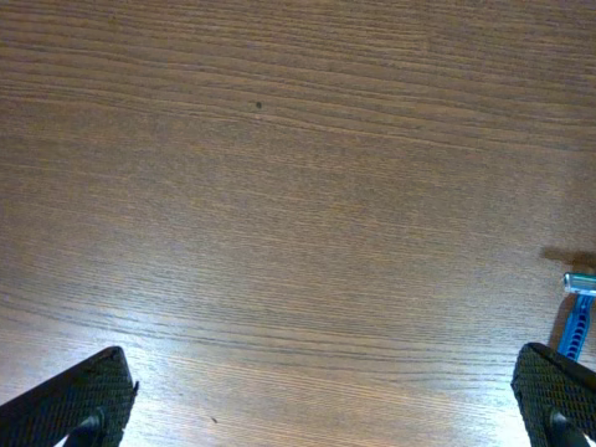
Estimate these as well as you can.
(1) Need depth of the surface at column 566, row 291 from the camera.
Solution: Close to 9.7 inches.
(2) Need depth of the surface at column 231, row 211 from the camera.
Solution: Close to 10.8 inches.
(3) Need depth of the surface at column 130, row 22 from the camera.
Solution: Close to 10.0 inches.
